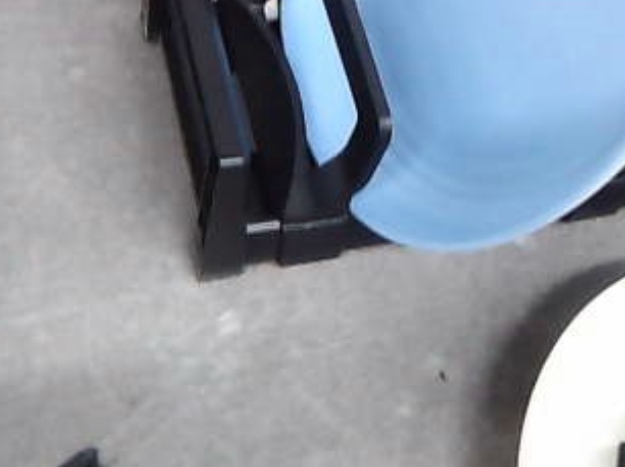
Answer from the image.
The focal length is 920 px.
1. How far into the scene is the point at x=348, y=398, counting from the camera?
Roughly 33 cm.
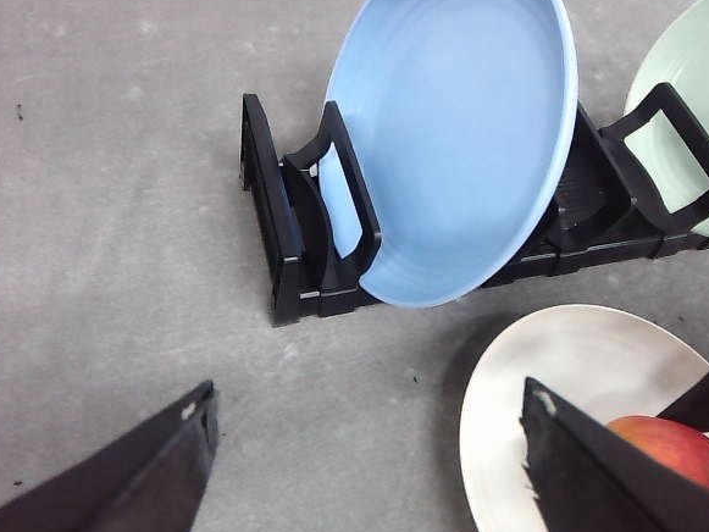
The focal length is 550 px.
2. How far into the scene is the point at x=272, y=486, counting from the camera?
Roughly 30 cm.
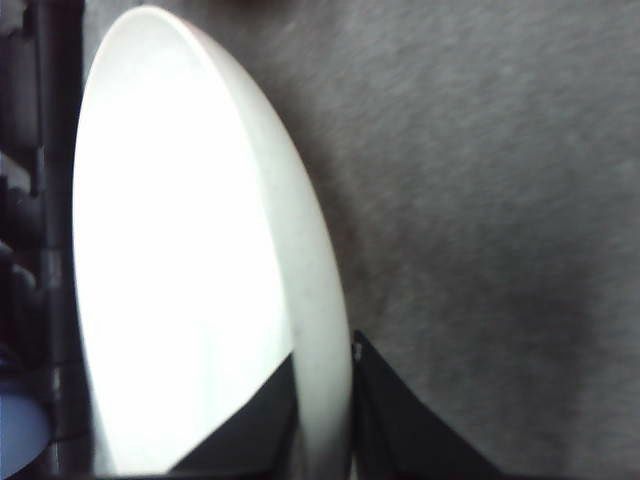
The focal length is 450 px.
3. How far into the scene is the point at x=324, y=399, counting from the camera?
Roughly 8 cm.
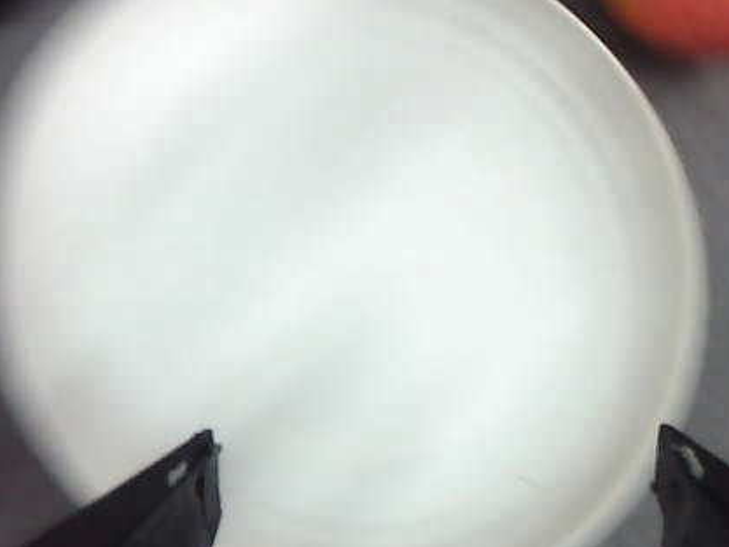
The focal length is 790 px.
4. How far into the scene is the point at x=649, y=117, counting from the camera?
Roughly 26 cm.
